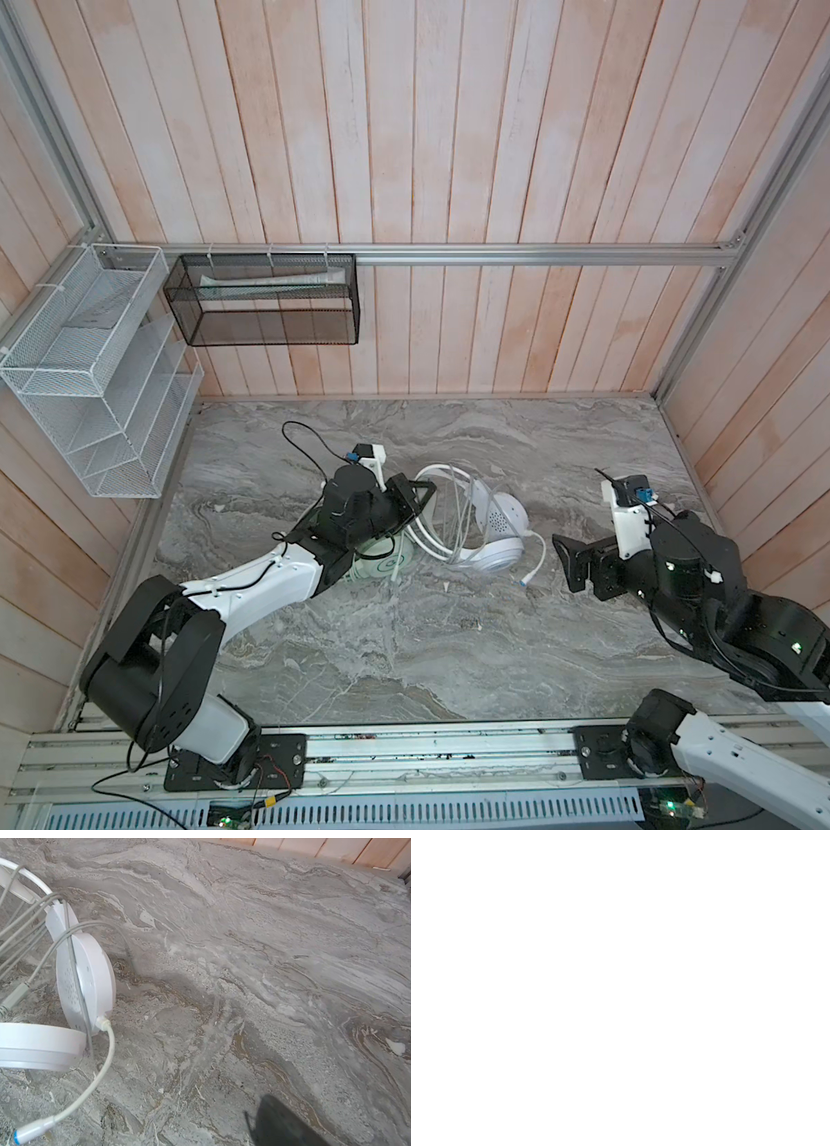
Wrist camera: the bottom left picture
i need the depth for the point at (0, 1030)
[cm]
~19 cm
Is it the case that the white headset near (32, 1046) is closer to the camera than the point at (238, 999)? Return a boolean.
true
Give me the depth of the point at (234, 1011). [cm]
~45 cm
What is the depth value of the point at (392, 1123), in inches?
~17 in
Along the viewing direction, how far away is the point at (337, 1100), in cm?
~44 cm
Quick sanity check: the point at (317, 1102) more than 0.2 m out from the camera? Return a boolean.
true
